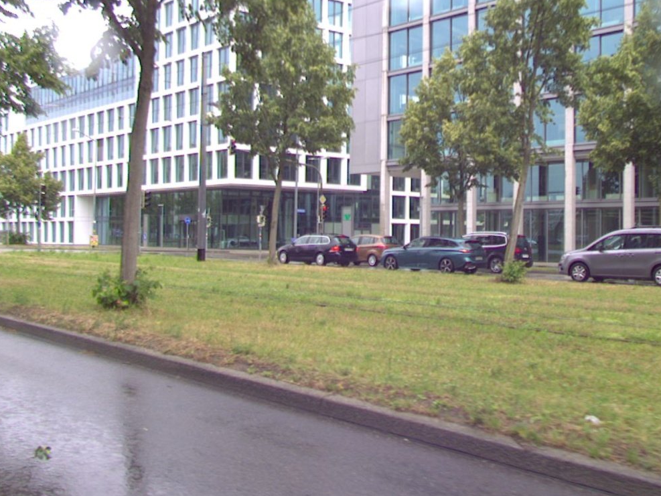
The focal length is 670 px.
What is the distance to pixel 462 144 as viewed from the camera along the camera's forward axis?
30595 mm

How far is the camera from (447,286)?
16842mm

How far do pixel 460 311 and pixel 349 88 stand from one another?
15.5 m

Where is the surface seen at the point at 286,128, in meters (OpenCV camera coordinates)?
(-1.62, -4.38, 25.18)

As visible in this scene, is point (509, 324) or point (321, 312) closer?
point (509, 324)

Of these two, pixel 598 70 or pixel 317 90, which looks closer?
pixel 598 70

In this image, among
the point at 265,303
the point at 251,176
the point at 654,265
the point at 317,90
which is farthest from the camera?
the point at 251,176

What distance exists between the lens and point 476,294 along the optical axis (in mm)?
13917

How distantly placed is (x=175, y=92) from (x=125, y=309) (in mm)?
67774

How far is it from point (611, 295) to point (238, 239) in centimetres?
6069

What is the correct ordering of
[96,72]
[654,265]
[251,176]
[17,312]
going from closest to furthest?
1. [96,72]
2. [17,312]
3. [654,265]
4. [251,176]

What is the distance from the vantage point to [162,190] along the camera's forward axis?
251ft

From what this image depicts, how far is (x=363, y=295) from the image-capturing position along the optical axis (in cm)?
1367

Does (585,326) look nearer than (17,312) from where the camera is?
Yes

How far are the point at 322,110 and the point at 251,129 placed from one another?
3019 mm

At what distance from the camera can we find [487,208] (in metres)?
47.6

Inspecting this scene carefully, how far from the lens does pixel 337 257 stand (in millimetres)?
30153

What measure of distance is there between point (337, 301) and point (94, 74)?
5810 millimetres

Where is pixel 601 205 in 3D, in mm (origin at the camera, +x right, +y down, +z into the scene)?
(17280, -2597, 41343)

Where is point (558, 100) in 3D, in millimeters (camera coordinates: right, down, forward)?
(6356, -3959, 17978)

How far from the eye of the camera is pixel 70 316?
9372 mm

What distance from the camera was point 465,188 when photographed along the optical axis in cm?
3349

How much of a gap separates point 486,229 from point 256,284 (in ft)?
112
